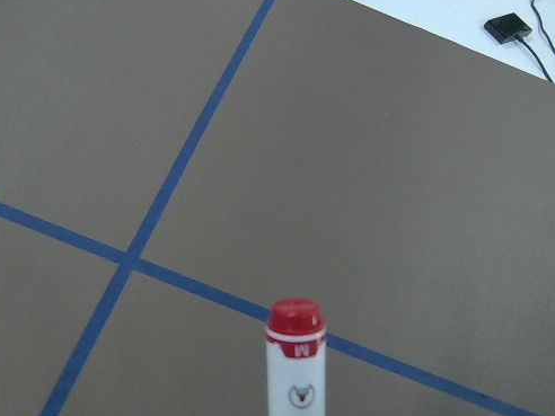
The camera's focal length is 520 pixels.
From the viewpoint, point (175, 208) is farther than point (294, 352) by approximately 9 inches.
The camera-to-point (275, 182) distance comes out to 17 inches.
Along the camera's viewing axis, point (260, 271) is 15 inches out.
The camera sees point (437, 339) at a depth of 16 inches.
